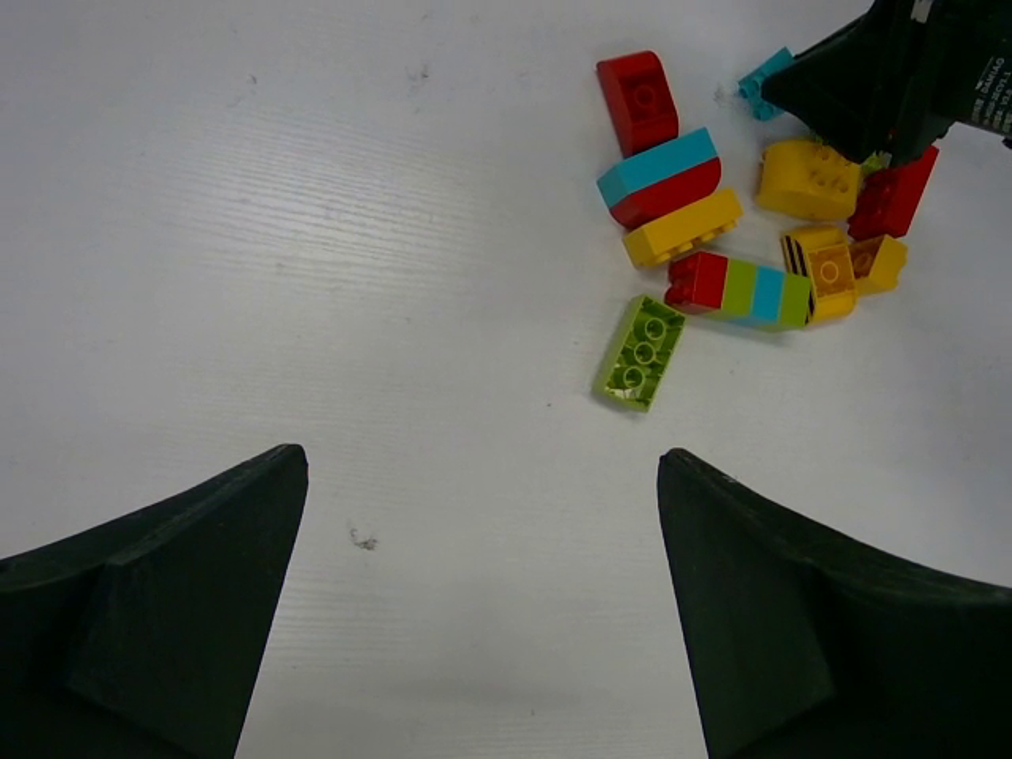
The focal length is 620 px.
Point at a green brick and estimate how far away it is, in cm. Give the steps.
Location: (641, 348)
Edge pixels: (619, 401), (661, 303)
Span in the image = √((661 − 619)² + (401 − 303)²) = 107 px
True span ≈ 6.3 cm
Distance = focal length × true span / span in the image = 620 × 6.3 / 107 = 36.5 cm
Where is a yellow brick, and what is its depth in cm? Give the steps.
Location: (693, 225)
Edge pixels: (630, 254), (739, 204)
Span in the image = √((739 − 630)² + (254 − 204)²) = 120 px
True span ≈ 6.9 cm
Distance = focal length × true span / span in the image = 620 × 6.9 / 120 = 35.6 cm
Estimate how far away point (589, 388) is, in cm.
37.5
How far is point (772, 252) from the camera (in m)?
0.40
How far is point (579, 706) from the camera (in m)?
0.37
